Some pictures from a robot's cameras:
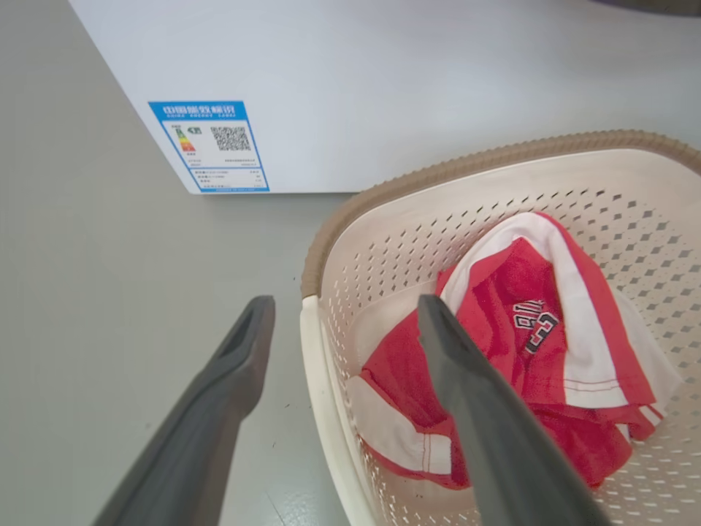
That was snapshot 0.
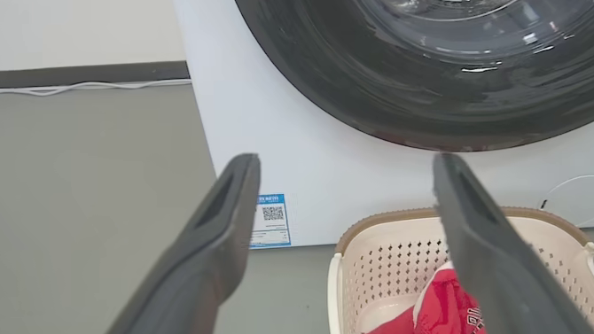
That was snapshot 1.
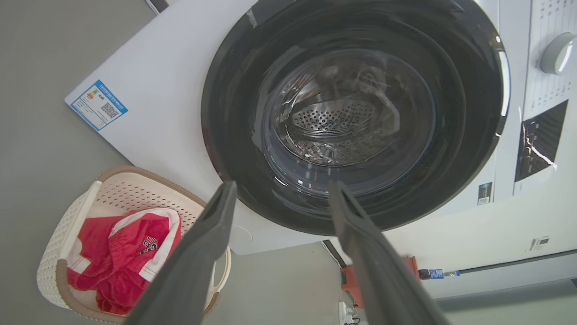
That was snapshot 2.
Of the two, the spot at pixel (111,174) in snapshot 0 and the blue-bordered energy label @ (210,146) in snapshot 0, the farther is the spot at pixel (111,174) in snapshot 0.
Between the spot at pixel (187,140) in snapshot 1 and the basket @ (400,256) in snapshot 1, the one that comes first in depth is the basket @ (400,256) in snapshot 1.
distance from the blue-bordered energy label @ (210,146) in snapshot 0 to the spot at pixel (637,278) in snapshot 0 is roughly 382 millimeters
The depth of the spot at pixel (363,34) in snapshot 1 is 421 millimeters.
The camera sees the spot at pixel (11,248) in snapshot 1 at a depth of 780 millimeters.
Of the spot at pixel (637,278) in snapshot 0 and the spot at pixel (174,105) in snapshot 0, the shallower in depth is the spot at pixel (174,105) in snapshot 0.
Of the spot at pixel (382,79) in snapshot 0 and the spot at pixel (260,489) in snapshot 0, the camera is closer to the spot at pixel (382,79) in snapshot 0.
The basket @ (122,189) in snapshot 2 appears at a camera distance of 433 millimeters.
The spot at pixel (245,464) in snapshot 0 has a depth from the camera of 290 millimeters.
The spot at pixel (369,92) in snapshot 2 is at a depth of 407 millimeters.
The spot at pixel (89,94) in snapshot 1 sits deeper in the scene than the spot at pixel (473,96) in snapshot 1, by 677 millimeters.
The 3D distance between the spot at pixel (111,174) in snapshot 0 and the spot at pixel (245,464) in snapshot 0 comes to 340 millimeters.
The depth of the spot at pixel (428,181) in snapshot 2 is 434 millimeters.
